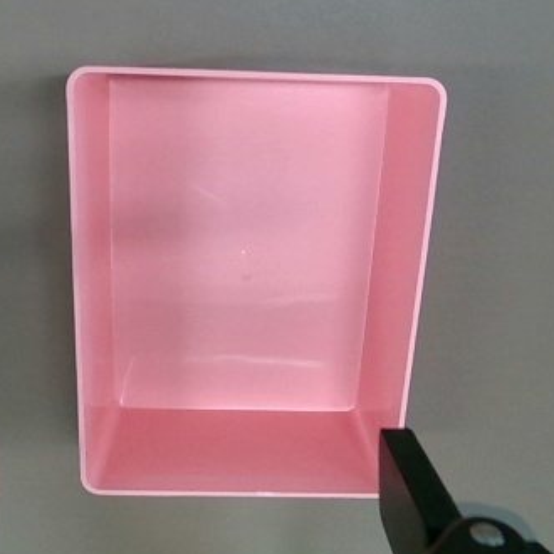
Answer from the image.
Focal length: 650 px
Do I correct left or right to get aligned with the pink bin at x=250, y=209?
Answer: right
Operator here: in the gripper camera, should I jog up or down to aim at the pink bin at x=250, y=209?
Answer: up
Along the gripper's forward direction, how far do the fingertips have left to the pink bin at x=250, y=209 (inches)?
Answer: 14.7
